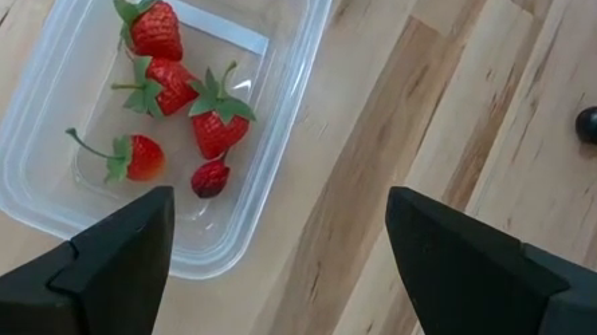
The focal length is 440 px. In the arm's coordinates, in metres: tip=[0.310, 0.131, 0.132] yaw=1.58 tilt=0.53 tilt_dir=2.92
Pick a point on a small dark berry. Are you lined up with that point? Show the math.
Small dark berry: at (208, 178)
Spot straight below the gripper: (245, 207)
Error right in the image ≈ -0.016 m
Error up in the image ≈ 0.016 m
Image right, in the arm's axes = (cos(yaw), sin(yaw)) = (cos(1.58), sin(1.58)) = (-0.009, 1.000)
Image up, in the arm's axes = (-sin(yaw), cos(yaw)) = (-1.000, -0.009)
Move = error right × image right + error up × image up = -0.016 × (-0.009, 1.000) + 0.016 × (-1.000, -0.009) = (-0.016, -0.016) m
New position = tip + move = (0.310, 0.131) + (-0.016, -0.016) = (0.294, 0.115) m
Length of the move = √((-0.016)² + (-0.016)²) = 0.023 m
Lined up (within 0.02 m)? 0.023 ≥ 0.02, so no
